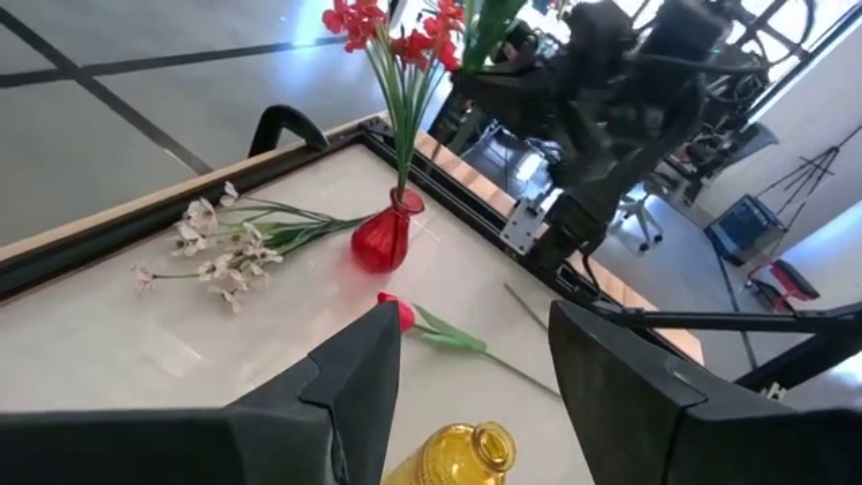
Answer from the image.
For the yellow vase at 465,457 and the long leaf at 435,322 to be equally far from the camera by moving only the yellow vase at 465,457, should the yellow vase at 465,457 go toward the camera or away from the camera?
away from the camera
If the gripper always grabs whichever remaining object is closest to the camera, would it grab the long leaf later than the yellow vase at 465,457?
yes
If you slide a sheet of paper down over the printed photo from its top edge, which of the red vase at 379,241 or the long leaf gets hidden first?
the red vase
